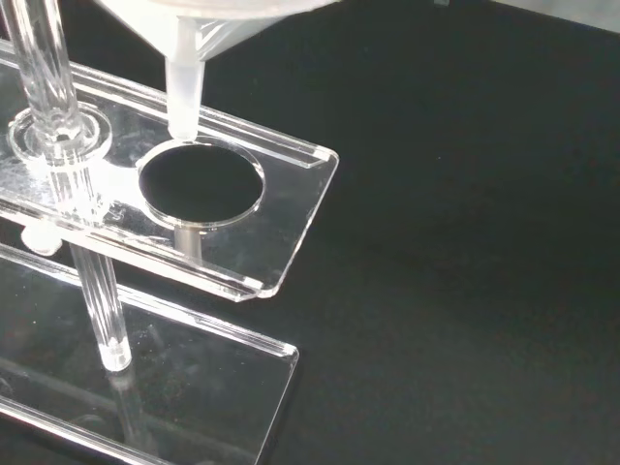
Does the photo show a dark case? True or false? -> false
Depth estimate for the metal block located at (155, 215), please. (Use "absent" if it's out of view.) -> absent
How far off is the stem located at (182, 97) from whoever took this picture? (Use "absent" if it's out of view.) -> approx. 20.3 cm
